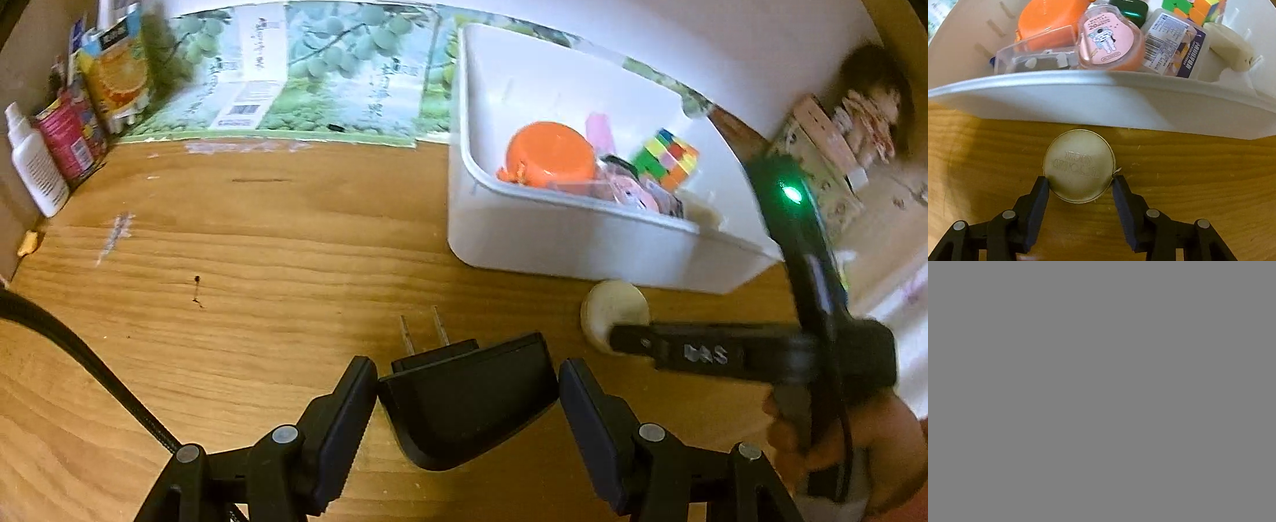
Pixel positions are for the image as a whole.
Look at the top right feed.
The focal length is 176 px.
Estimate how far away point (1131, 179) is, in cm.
12.8
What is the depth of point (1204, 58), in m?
0.100
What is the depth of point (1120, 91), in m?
0.062
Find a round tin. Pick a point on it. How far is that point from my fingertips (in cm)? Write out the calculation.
Where the fingertips would meet: at (1083, 183), depth ~ 12.9 cm
Round tin: at (1079, 165), depth ~ 12.0 cm
Ahead = object depth - fingertip depth = 12.0 - 12.9 = -0.9 cm
Right of the fingertips ~ -0.2 cm
Down from the fingertips ~ -1.5 cm
Distance = sqrt(ahead**2 + right**2 + down**2) = sqrt((-0.9)**2 + (-0.2)**2 + (-1.5)**2) = 1.8 cm
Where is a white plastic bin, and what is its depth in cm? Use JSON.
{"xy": [1079, 76], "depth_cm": 5.7}
